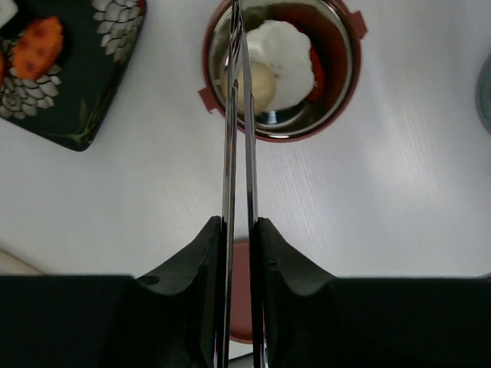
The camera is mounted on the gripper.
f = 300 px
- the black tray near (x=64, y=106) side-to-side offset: Left 21 cm.
